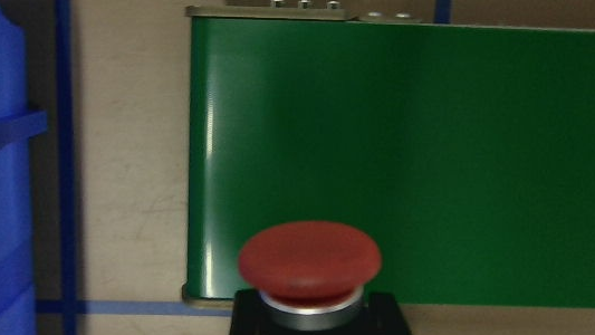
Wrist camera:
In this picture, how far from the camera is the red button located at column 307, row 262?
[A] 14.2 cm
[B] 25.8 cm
A
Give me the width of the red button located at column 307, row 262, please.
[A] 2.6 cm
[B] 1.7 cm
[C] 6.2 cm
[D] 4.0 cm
D
